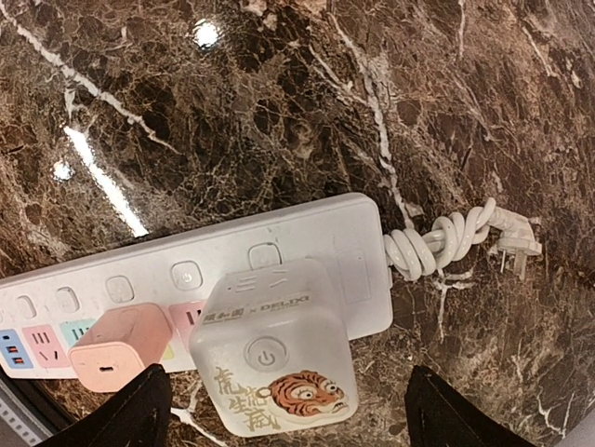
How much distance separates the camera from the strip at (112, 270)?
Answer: 155mm
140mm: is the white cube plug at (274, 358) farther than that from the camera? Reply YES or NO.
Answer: NO
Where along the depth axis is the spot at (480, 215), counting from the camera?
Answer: 169mm
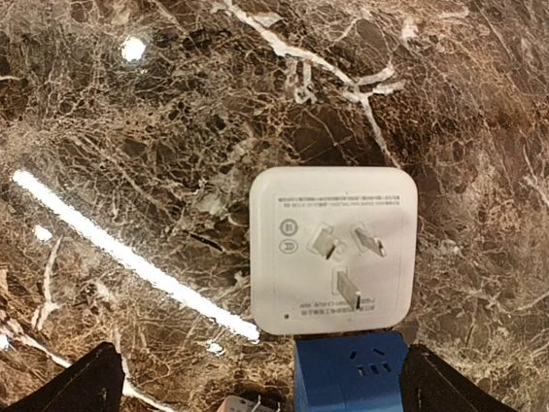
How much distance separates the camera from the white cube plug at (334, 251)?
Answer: 104mm
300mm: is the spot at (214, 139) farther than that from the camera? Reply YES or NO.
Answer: NO
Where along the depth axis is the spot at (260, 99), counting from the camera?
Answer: 153mm
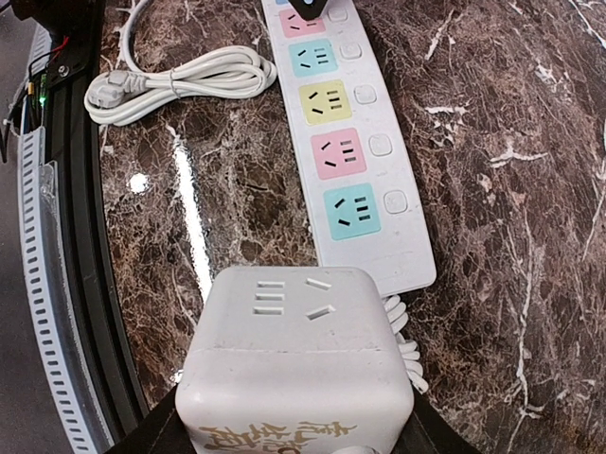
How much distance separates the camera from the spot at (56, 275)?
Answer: 259mm
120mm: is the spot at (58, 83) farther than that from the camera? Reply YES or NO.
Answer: YES
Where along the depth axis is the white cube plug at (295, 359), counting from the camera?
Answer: 71mm
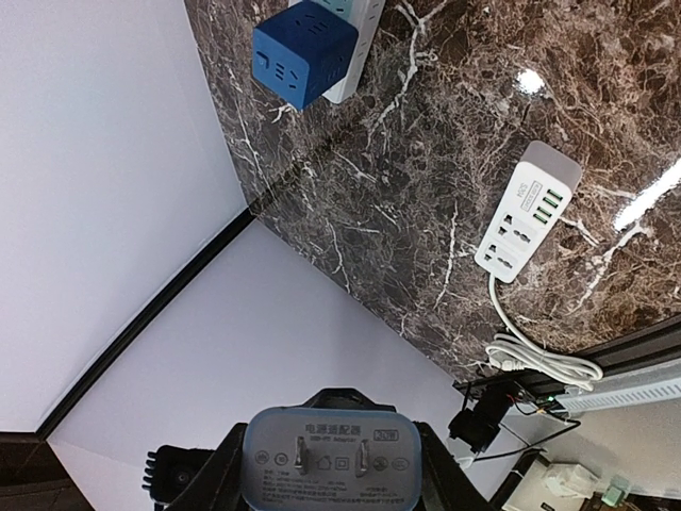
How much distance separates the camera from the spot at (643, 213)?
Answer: 205mm
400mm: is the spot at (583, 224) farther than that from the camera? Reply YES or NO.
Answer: NO
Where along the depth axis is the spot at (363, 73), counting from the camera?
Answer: 322mm
